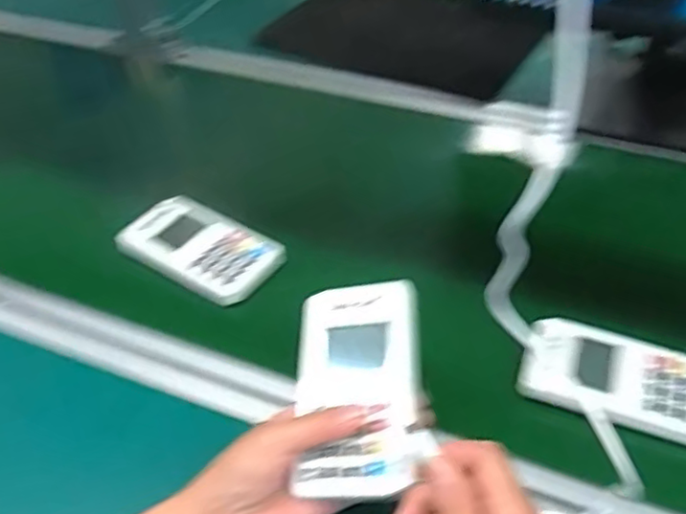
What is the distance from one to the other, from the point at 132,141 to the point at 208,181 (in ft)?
0.43

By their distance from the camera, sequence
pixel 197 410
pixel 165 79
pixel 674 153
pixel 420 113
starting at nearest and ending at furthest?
pixel 197 410 < pixel 674 153 < pixel 420 113 < pixel 165 79

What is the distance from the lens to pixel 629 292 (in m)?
0.85

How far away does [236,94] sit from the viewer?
0.95 m

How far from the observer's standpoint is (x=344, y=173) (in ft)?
3.04

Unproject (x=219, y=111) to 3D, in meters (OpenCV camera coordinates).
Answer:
(-0.178, -0.211, 0.979)

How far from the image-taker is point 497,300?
330mm

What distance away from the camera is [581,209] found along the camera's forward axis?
85.2 centimetres

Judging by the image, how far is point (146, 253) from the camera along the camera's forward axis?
0.62 meters

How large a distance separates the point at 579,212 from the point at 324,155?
0.35 metres

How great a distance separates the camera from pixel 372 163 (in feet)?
2.94

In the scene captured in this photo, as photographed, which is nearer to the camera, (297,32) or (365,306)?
(365,306)

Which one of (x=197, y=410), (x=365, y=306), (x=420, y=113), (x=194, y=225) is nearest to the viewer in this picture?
(x=365, y=306)

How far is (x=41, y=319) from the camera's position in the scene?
0.59m

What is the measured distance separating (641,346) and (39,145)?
0.96 metres

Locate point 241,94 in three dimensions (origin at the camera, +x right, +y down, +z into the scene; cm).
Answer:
(-14.2, -22.9, 94.9)

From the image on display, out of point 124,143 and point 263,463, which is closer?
point 263,463

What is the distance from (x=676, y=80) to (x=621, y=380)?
48.3cm

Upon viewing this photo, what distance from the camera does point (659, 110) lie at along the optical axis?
807 millimetres

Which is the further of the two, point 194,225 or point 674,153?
point 674,153

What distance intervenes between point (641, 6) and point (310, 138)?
1.433 ft

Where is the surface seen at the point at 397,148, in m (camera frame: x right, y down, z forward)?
(0.070, -0.140, 0.869)

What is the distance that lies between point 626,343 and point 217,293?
13.33 inches
